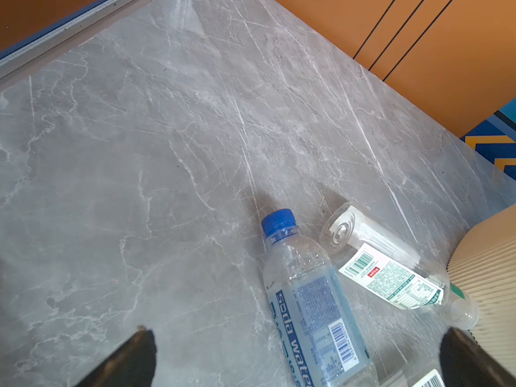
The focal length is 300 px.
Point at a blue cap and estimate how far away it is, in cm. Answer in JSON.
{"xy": [279, 220], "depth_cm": 27.9}
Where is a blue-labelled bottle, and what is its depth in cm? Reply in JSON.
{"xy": [334, 376], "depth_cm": 22.2}
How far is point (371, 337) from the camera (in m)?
0.31
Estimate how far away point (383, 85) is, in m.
0.57
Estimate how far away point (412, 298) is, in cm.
29.5
